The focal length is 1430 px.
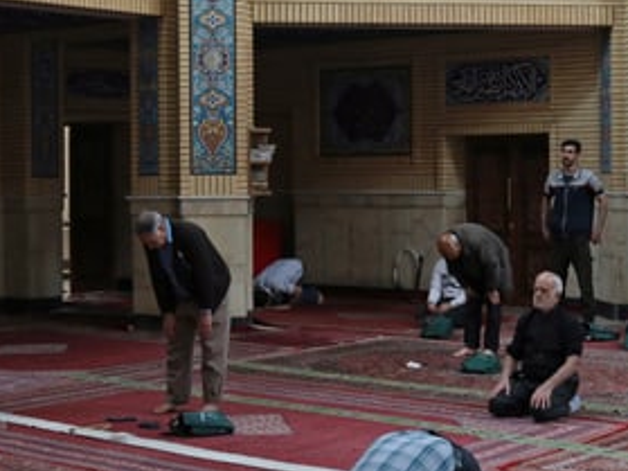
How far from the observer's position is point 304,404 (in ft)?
23.0

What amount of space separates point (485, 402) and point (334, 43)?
260 inches

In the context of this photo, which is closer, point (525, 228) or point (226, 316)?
point (226, 316)

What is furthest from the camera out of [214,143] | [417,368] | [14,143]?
[14,143]

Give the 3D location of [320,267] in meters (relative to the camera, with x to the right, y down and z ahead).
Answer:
(0.06, 0.30, 13.47)

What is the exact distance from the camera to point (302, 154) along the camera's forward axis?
531 inches

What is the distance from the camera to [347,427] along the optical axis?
20.9 ft

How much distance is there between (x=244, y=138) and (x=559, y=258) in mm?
2354

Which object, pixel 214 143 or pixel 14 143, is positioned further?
pixel 14 143

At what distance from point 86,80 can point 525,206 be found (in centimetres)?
403

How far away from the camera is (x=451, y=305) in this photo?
10163 mm

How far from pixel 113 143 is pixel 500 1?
4637mm

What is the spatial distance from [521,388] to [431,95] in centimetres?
619

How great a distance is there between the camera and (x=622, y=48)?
10792mm

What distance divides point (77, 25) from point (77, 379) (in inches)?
169

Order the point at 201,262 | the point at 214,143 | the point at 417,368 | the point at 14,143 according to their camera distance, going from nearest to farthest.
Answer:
1. the point at 201,262
2. the point at 417,368
3. the point at 214,143
4. the point at 14,143

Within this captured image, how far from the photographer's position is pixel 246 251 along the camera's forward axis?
1021 cm

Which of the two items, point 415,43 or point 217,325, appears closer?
point 217,325

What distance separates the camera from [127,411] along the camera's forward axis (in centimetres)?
682

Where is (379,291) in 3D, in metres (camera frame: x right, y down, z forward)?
(0.59, 0.51, 12.99)

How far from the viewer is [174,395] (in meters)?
6.64

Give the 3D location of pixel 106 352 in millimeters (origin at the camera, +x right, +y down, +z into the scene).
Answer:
(-1328, 751, 9158)

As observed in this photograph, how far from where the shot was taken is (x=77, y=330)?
34.7 feet
